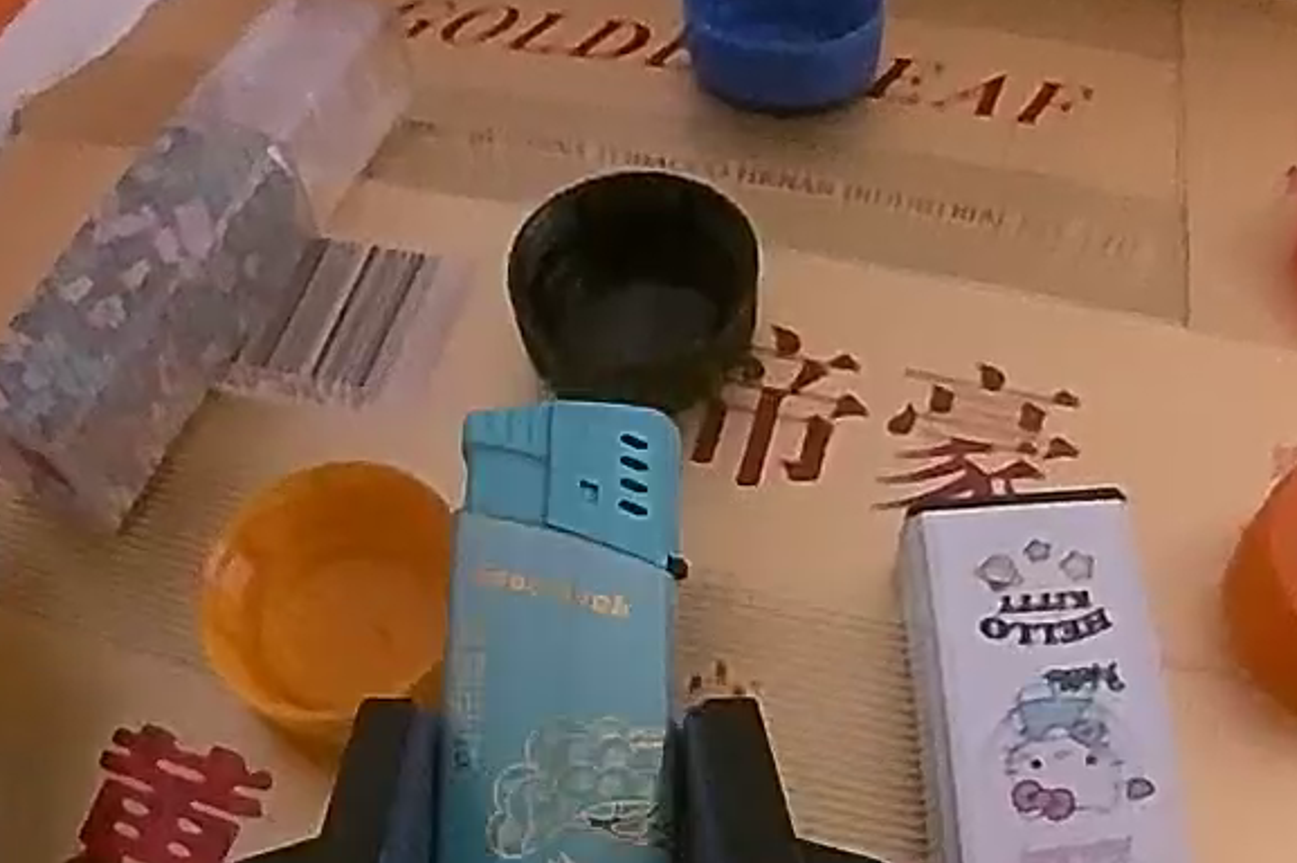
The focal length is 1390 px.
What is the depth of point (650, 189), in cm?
17.3
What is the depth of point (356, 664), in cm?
14.7
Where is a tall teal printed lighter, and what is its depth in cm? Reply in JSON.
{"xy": [556, 823], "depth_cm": 11.7}
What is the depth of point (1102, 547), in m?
0.136
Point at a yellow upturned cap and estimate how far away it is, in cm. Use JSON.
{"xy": [327, 576], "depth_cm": 15.3}
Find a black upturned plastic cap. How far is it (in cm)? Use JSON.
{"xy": [635, 284], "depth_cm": 17.1}
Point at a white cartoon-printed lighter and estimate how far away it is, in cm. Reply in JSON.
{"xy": [1057, 778], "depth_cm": 12.2}
